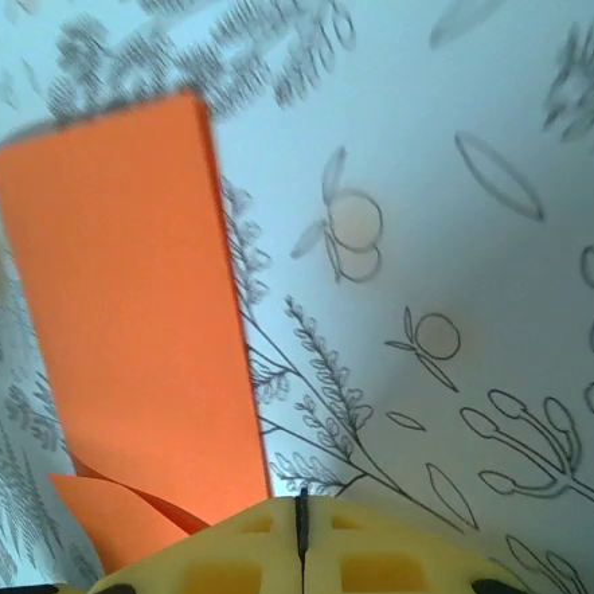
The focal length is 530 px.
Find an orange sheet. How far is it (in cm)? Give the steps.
Position in the image: (110, 204)
Edges: (93, 121), (195, 517)
Apparent span = √((195 − 93)² + (517 − 121)²) = 409 px
Actual span ≈ 9.6 cm
Depth = focal length × actual span / apparent span = 530 × 9.6 / 409 = 12.4 cm
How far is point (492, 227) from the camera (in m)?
0.064
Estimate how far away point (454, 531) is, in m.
0.082
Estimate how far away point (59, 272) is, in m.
0.145
